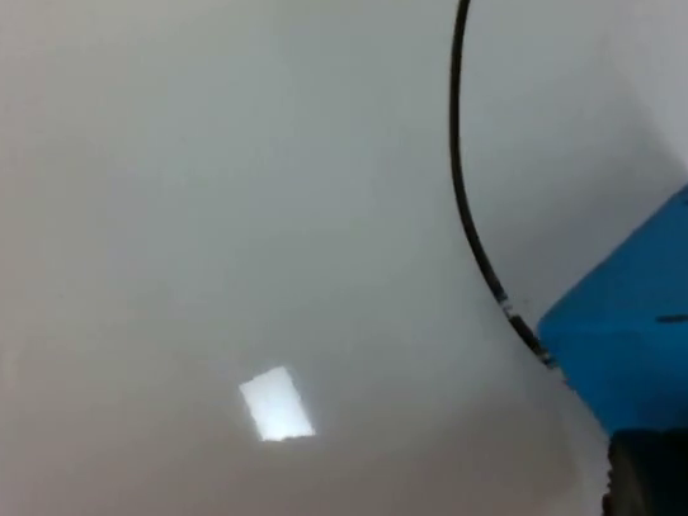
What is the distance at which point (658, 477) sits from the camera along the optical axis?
99 millimetres

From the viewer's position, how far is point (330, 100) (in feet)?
0.443

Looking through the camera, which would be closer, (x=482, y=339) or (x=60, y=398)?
(x=60, y=398)

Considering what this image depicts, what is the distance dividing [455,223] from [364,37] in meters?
0.037

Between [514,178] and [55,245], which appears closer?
[55,245]

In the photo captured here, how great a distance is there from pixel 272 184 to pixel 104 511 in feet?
0.185

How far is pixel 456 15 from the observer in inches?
5.69

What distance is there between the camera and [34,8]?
0.119m

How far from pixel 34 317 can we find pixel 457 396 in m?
0.071

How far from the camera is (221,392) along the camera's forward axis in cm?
12.3

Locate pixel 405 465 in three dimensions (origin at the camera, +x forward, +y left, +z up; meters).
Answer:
(0.133, -0.011, -0.036)

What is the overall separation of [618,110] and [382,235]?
59 millimetres

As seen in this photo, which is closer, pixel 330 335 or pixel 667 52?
pixel 330 335

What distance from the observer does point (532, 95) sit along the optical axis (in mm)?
150

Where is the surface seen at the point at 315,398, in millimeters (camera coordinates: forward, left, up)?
(128, 5, -23)

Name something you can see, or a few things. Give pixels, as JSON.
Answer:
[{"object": "blue cube", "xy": [674, 316]}]

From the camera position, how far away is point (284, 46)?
0.133m

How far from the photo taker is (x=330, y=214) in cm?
13.3
